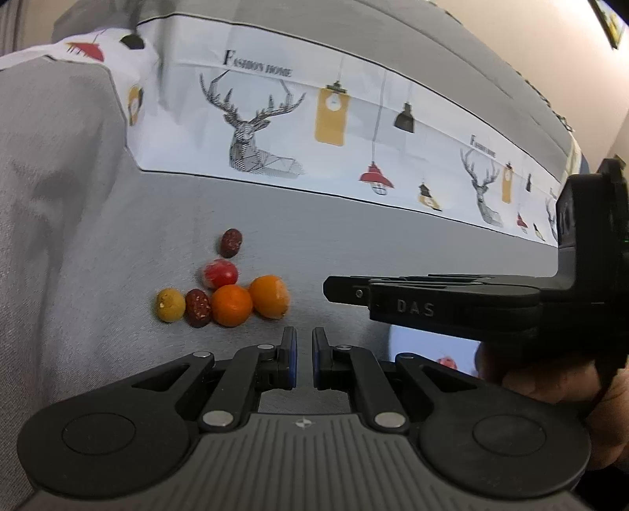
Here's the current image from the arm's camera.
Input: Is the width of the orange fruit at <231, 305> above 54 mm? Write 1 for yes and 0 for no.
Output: 0
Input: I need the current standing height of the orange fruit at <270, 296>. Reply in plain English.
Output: As it sits, the orange fruit at <270, 296> is 29 mm tall.
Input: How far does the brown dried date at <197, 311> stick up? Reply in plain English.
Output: As it sits, the brown dried date at <197, 311> is 18 mm tall.
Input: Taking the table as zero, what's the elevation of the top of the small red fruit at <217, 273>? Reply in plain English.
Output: Measured up from the table, the highest point of the small red fruit at <217, 273> is at 24 mm.
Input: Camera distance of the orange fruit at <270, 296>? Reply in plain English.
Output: The z-distance from the camera to the orange fruit at <270, 296> is 256 mm.
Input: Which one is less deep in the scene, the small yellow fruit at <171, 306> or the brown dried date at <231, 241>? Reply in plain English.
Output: In the depth comparison of the small yellow fruit at <171, 306> and the brown dried date at <231, 241>, the closer one is the small yellow fruit.
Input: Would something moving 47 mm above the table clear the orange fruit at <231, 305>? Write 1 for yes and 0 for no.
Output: 1
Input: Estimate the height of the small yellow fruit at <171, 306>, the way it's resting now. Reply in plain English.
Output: The small yellow fruit at <171, 306> rises 23 mm from the table.
